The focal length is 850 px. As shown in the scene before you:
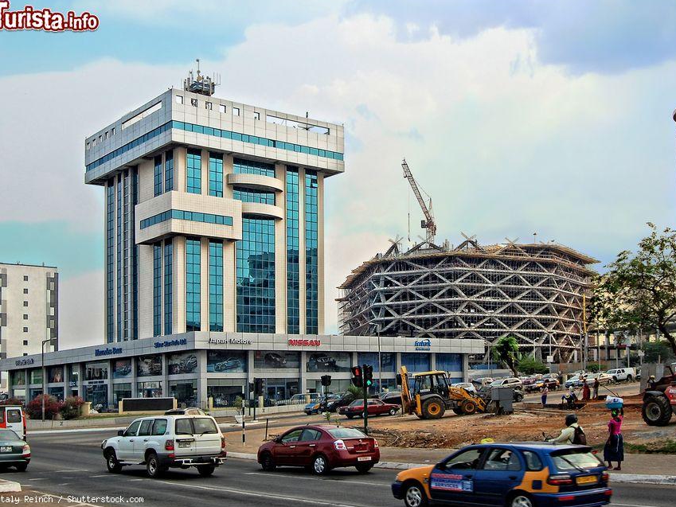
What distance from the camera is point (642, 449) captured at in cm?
2890

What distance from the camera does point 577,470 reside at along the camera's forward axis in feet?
52.9

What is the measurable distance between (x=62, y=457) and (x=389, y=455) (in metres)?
15.0

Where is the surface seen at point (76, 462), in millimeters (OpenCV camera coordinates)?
(-10407, 8345, 33653)

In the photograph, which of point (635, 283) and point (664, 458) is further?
point (635, 283)

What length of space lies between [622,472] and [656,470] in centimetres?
95

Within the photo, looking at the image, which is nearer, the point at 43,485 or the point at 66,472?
the point at 43,485

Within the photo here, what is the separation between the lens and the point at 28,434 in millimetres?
63661

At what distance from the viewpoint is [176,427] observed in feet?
84.4

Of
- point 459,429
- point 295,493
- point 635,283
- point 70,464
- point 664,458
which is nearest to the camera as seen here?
point 295,493

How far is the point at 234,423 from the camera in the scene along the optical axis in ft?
224

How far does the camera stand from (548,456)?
16.2 m

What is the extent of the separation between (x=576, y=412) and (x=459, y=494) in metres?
30.5

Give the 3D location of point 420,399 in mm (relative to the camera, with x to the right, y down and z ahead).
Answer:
(4852, 8671, 50078)

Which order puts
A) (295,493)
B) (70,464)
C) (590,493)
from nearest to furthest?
(590,493) → (295,493) → (70,464)

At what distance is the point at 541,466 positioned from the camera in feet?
52.6

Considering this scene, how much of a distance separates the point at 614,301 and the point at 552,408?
8947 millimetres

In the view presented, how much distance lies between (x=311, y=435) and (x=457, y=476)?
10.4 meters

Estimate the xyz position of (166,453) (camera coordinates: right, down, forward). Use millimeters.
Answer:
(-5217, 6062, 25628)

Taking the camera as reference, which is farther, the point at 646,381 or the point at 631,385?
the point at 631,385

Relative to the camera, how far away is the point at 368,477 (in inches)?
1012

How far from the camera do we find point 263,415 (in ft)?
255

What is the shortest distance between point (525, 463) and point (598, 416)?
92.0 ft
